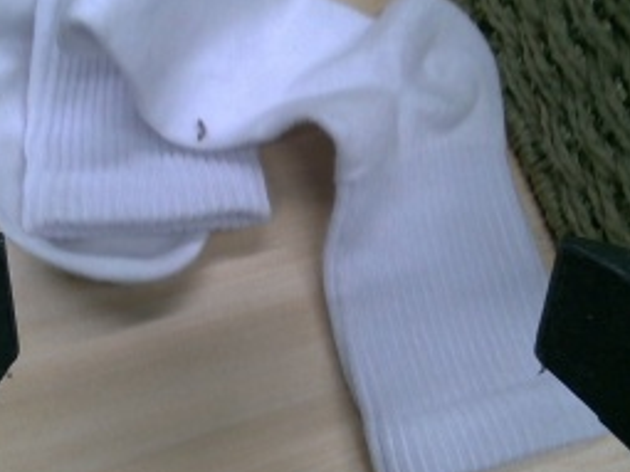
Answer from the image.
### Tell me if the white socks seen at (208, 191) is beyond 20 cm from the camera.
no

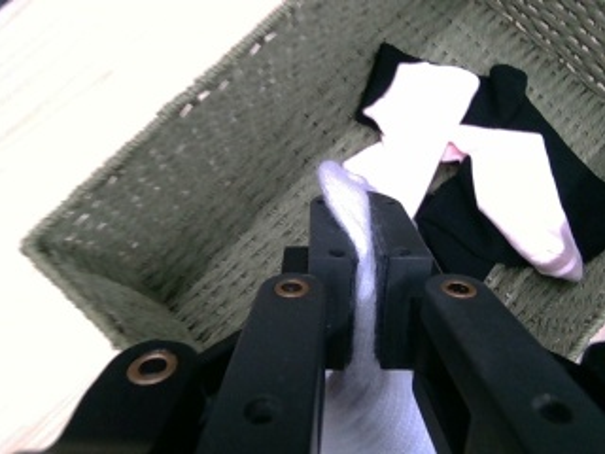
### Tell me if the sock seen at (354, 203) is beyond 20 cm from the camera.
no

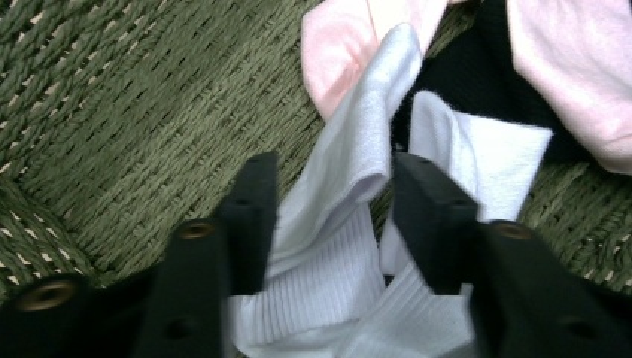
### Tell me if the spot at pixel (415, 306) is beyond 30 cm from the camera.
no

